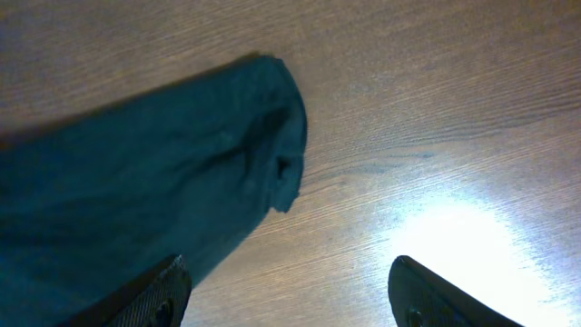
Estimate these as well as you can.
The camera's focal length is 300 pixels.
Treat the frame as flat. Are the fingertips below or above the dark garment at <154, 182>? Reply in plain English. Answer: The fingertips appear below the dark garment at <154, 182> in the frame.
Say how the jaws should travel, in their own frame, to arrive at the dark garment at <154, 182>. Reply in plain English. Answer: In the gripper's own frame, the offset from the fingertips to the dark garment at <154, 182> is 5.6 inches to the left, 3.0 inches down and 8.0 inches forward.
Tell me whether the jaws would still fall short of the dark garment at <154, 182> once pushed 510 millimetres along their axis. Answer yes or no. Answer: No.
